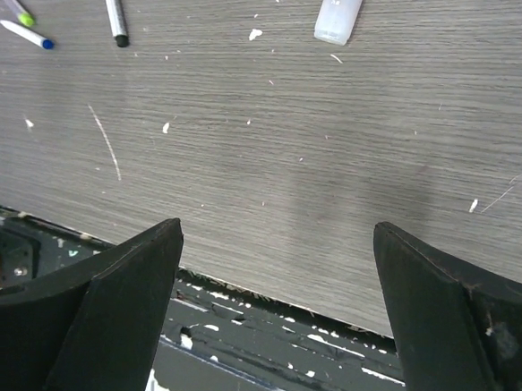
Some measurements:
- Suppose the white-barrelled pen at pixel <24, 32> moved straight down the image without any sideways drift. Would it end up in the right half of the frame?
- no
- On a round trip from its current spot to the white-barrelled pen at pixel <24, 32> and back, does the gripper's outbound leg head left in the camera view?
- yes
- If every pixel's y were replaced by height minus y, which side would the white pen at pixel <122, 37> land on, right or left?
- left
